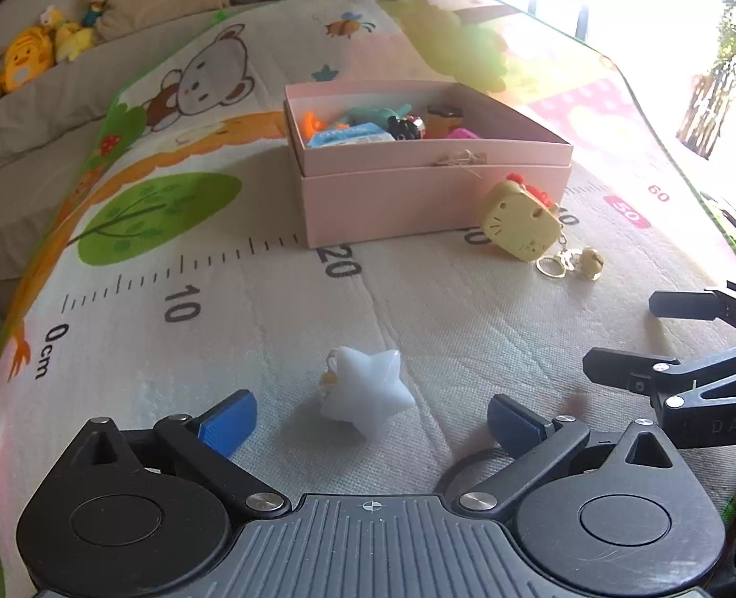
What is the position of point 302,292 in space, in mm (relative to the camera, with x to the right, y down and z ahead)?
(-37, -4, 203)

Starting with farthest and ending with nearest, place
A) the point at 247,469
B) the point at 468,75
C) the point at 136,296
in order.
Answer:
the point at 468,75 → the point at 136,296 → the point at 247,469

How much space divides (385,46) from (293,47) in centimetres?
16.1

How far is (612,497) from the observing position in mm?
51

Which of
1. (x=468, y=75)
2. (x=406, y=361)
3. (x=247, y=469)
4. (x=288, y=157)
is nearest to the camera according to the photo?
(x=247, y=469)

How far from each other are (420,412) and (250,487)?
3.96 inches

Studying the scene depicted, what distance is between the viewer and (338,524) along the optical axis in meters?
0.054

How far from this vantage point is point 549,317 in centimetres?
19.3

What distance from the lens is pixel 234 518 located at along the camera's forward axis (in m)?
0.059

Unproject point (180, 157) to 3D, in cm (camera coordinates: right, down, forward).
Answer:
(-20.9, -15.9, 34.4)

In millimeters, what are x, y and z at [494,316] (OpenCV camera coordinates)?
(70, 9, 192)

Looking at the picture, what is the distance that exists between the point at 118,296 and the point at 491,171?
0.849 feet

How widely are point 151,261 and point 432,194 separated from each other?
0.198 metres

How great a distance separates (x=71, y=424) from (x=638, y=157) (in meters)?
0.627

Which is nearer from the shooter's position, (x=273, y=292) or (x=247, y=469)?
(x=247, y=469)

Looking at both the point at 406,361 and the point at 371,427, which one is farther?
the point at 406,361

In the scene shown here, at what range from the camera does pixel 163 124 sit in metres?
0.554

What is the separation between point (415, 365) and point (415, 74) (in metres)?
0.494

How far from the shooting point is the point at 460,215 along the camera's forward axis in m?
0.238

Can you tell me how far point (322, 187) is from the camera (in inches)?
7.84

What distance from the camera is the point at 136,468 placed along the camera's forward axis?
0.061m

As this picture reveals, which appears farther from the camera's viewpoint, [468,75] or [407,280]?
[468,75]

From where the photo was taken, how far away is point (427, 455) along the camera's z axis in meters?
0.138
